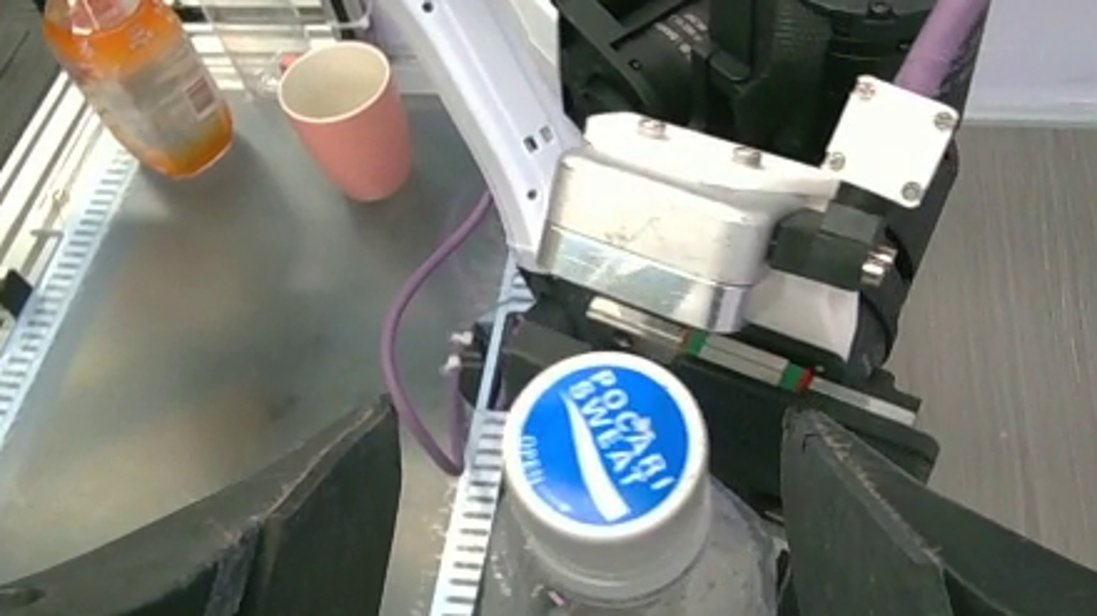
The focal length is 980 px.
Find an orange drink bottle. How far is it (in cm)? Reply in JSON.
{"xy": [140, 61], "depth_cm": 70.7}
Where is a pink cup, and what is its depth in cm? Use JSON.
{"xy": [347, 118], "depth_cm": 68.5}
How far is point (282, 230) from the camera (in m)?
0.77
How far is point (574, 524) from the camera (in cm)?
13.2
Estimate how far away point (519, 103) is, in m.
0.50
